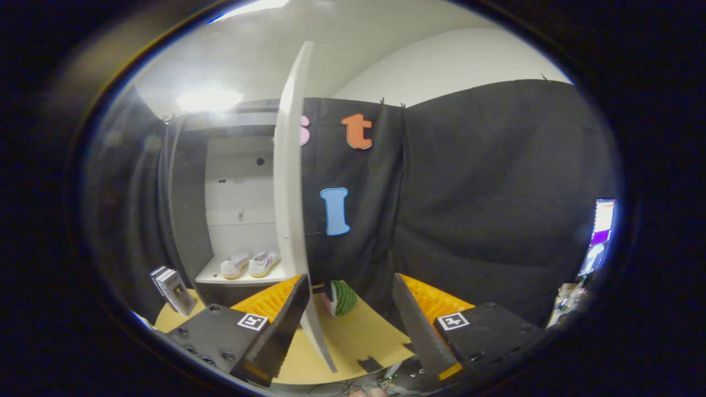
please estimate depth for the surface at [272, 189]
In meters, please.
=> Close to 0.720 m.
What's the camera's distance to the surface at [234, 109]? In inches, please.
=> I'd say 11.9 in.
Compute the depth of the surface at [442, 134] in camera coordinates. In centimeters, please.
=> 79.2 cm or so.
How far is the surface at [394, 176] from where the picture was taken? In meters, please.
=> It's roughly 1.005 m from the lens.
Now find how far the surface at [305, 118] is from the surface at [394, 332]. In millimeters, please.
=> About 1222 mm, straight-line.
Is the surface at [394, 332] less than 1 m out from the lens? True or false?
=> True
